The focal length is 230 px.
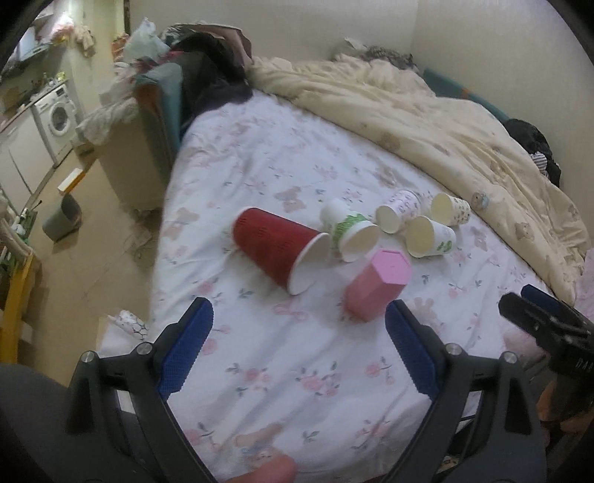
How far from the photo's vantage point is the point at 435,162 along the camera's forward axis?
1.561ft

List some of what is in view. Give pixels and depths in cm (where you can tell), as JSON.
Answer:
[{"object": "bin", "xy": [61, 221]}, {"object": "red cup", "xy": [278, 251], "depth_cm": 26.2}, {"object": "pink hexagonal cup", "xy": [376, 286], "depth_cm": 23.8}, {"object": "cream duvet", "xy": [427, 123], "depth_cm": 60.2}, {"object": "green-patterned cup", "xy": [351, 232], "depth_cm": 30.2}, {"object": "floral bed sheet", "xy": [297, 372], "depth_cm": 23.1}]

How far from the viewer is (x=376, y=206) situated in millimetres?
436

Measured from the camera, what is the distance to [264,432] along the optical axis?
6.82 inches

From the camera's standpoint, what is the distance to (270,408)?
0.195 metres

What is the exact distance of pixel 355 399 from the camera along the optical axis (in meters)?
0.212

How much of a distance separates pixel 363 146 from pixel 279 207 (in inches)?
13.05

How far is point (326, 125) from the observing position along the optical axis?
620mm

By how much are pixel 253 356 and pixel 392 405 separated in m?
0.177

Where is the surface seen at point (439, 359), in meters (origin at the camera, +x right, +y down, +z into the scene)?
(0.051, 0.043, 0.062)

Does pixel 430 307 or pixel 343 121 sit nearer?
pixel 430 307

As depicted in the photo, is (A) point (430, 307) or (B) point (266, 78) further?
(B) point (266, 78)

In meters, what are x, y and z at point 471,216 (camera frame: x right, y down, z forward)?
(0.413, -0.052, 0.429)

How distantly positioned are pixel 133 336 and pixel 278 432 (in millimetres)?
529

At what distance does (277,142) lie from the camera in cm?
51.8

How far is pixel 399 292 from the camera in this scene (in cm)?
23.8

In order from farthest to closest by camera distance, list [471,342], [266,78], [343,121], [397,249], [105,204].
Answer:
[105,204] → [266,78] → [343,121] → [397,249] → [471,342]

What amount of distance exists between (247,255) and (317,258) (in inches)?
3.76
